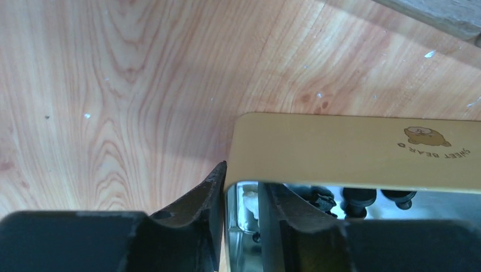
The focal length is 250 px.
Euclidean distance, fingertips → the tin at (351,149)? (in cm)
~6.4 centimetres.

